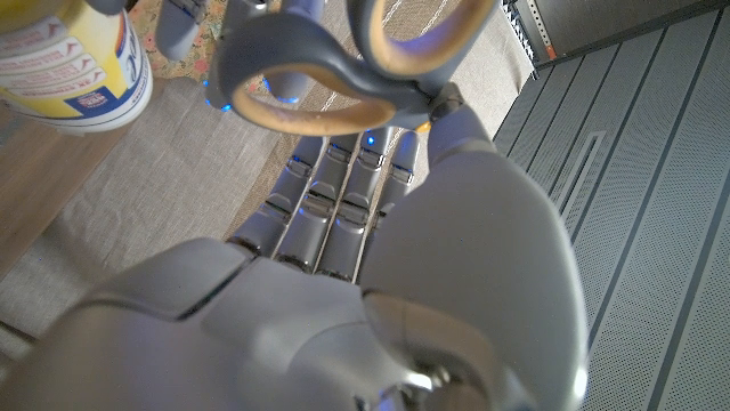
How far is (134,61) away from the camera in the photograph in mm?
195

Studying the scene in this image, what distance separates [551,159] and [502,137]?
1.562 ft

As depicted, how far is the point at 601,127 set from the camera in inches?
57.36

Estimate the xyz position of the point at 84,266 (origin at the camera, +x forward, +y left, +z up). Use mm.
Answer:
(517, 580, -98)

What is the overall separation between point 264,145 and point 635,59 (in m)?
2.17

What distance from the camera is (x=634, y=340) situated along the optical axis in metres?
0.96

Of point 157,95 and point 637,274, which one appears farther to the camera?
point 637,274

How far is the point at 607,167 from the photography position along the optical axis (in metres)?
1.32

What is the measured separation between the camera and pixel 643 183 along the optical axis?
118.5 centimetres

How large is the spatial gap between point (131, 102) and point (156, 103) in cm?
41.9

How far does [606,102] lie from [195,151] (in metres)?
2.09

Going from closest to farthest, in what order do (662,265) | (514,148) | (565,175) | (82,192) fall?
(82,192) < (662,265) < (565,175) < (514,148)

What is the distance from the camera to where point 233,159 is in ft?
2.01

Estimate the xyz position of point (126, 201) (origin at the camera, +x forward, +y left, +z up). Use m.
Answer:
(0.528, 0.507, 0.025)

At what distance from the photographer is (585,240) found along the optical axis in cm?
122.5

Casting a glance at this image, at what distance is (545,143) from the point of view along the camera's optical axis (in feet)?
5.46

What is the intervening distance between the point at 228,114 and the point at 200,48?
0.642 feet

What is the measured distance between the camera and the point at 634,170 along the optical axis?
1.23 metres

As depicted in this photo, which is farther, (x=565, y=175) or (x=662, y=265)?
(x=565, y=175)

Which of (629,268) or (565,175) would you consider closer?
(629,268)

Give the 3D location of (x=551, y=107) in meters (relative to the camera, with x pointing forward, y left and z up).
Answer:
(1.789, -1.283, 0.693)

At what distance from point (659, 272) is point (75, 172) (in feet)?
5.84

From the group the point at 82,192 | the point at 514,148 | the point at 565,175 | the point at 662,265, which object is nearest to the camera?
the point at 82,192
